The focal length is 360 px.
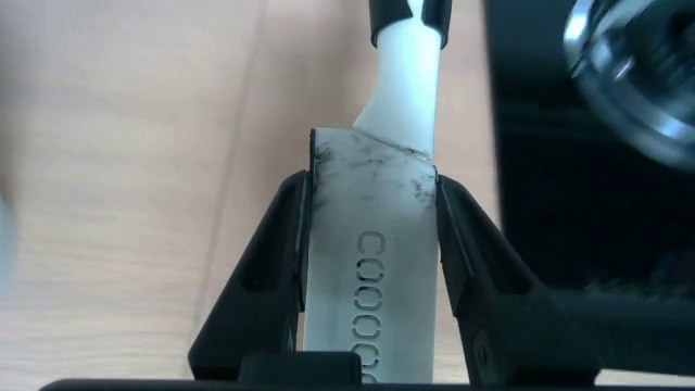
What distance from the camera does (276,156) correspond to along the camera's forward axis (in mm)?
260

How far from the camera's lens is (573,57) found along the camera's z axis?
0.293 meters

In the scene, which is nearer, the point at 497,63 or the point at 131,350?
the point at 131,350

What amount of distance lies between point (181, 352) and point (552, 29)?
37.6 centimetres

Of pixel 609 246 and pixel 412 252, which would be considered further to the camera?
pixel 609 246

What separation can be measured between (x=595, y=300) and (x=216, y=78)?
1.040 feet

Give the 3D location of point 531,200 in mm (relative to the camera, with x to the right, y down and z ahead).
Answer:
(131, 4, 250)

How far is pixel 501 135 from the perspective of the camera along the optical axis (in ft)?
0.881

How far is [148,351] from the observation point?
0.699 ft

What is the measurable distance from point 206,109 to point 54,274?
0.150 meters

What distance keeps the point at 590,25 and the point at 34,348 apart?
0.471 metres

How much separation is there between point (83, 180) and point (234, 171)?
10.7 centimetres

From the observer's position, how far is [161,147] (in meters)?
0.262

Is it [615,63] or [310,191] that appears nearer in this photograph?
[310,191]

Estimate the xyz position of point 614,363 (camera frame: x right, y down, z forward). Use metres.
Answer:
(0.165, 0.104, 0.217)

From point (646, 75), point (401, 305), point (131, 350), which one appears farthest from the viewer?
point (646, 75)

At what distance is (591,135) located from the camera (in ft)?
0.881

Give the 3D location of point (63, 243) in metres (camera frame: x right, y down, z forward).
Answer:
(-0.188, 0.032, 0.235)

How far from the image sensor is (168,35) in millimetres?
299

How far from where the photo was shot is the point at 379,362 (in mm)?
119

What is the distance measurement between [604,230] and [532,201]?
0.170 ft

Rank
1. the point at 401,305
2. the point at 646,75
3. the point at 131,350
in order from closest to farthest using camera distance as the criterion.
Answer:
the point at 401,305 < the point at 131,350 < the point at 646,75

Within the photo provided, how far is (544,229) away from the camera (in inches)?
9.59
